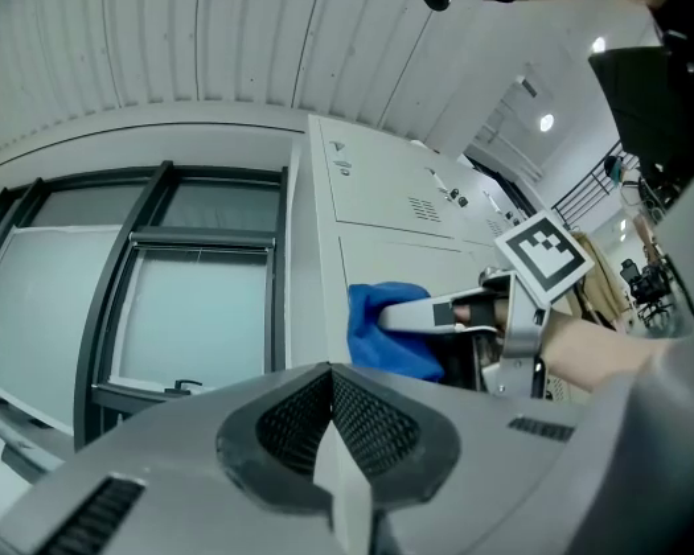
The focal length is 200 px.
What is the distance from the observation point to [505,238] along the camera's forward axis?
14.3 centimetres

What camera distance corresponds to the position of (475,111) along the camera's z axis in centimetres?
113.2

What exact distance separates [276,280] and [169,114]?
1503mm

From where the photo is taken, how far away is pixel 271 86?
1007 millimetres

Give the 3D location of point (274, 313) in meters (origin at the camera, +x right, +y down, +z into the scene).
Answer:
(-0.331, 0.171, 0.874)

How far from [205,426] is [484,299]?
0.195 m

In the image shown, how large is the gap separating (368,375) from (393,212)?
32.4cm

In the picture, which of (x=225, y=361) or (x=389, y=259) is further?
(x=225, y=361)

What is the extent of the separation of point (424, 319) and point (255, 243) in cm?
100.7

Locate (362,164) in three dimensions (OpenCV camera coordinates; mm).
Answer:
(40, -257, 413)

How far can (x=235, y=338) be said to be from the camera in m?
0.821

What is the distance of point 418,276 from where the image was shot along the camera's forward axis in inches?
11.95

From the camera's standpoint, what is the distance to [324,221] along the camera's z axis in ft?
0.958

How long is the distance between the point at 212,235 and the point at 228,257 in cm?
14.4

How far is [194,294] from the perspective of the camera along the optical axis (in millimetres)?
835

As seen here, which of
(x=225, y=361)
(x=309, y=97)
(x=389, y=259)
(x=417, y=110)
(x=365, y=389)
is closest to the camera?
(x=365, y=389)

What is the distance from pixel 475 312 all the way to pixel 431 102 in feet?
6.356

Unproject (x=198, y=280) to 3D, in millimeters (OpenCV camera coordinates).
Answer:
(-758, 27, 869)

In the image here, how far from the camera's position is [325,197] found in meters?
0.319

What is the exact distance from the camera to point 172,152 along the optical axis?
98.9 cm

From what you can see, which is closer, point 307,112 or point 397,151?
point 397,151

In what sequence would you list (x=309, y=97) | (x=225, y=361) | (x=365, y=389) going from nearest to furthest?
1. (x=365, y=389)
2. (x=225, y=361)
3. (x=309, y=97)
